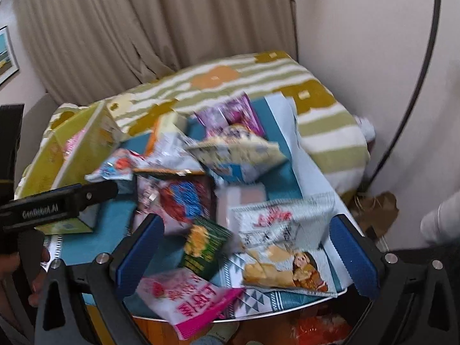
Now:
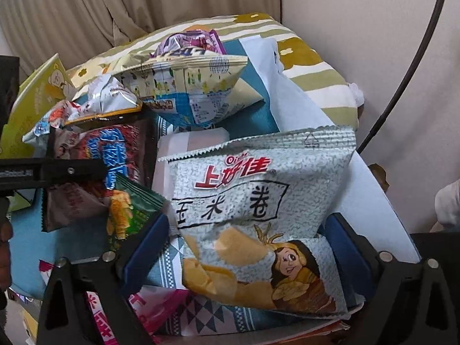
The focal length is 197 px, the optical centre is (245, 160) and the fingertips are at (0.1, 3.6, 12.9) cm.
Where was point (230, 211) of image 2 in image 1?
[274, 237]
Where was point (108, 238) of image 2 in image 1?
[185, 256]
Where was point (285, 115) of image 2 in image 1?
[302, 177]
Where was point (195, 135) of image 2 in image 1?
[244, 189]
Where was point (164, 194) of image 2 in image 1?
[229, 228]
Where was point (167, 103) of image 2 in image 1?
[225, 169]
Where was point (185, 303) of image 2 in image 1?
[237, 295]
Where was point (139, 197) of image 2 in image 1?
[214, 231]
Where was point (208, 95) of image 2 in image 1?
[254, 166]
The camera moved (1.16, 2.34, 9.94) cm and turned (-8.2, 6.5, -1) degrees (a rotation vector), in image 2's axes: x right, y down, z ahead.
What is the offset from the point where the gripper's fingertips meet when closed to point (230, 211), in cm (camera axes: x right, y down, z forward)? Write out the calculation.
In image 1: (274, 237)
Lens distortion: small
Corrected for the turn = (274, 237) rotated by (8.2, -6.5, 1) degrees = (250, 206)
Disparity in x = 250 − 230 = 20 px
Pixels from centre = 250 − 245 = 5 px
Depth = (focal length × move right − pixels from centre × move ahead) / disparity = (197 × 1.16 − 5 × 9.94) / 20 = (228.52 − 49.7) / 20 = 178.82 / 20 = 8.9 cm
Right of the camera = (x − centre x) × depth / focal length = (230 − 245) × 8.9 / 197 = -0.7 cm
Down from the camera = (y − centre y) × depth / focal length = (211 − 160) × 8.9 / 197 = 2.3 cm
From the fingertips = (right, down, depth) − fingertips = (-0.7, 2.3, 8.9) − (0.1, 3.6, 12.9) = (-0.8, -1.3, -4.0) cm
Would the fingertips close on that exact spot? no
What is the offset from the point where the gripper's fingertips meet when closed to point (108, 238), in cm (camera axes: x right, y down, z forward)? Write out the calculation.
In image 1: (185, 256)
Lens distortion: too large to triangulate
Depth by eye ≈ 12.9 cm
Right of the camera ≈ -11.9 cm
Down from the camera ≈ 6.8 cm
From the fingertips = (right, down, depth) − fingertips = (-11.9, 6.8, 12.9) − (0.1, 3.6, 12.9) = (-12.0, 3.2, 0.0) cm
Would the fingertips close on that exact spot? no
